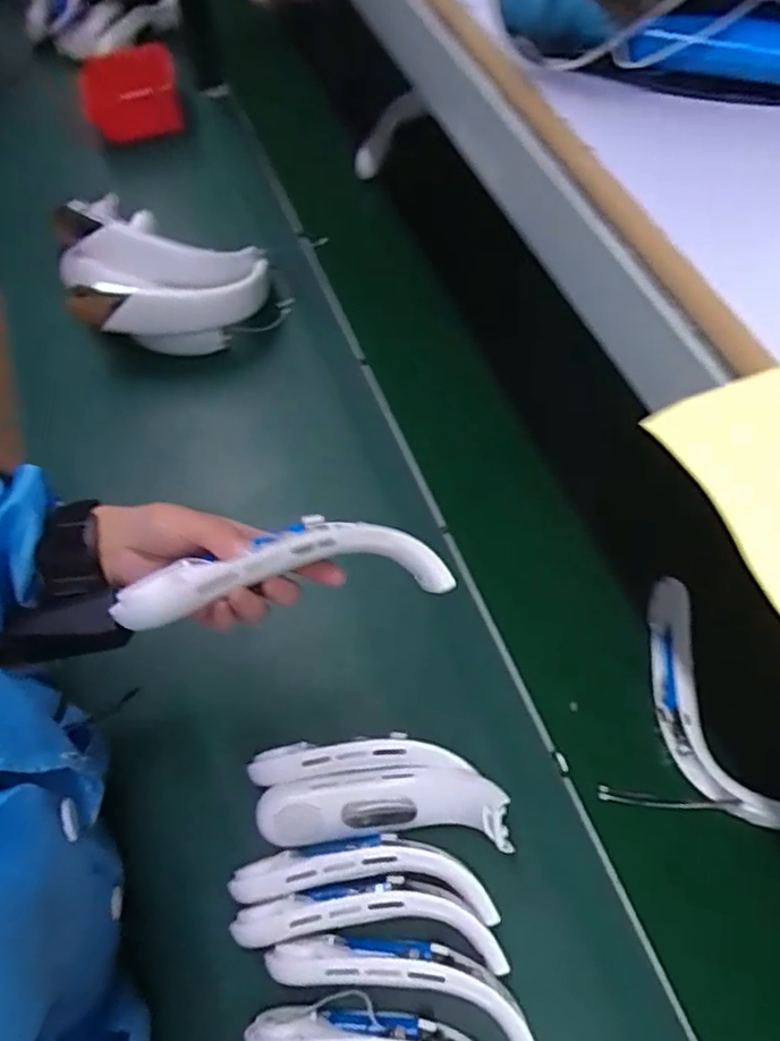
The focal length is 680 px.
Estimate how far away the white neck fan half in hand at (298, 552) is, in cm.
40.3
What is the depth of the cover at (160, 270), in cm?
78.2
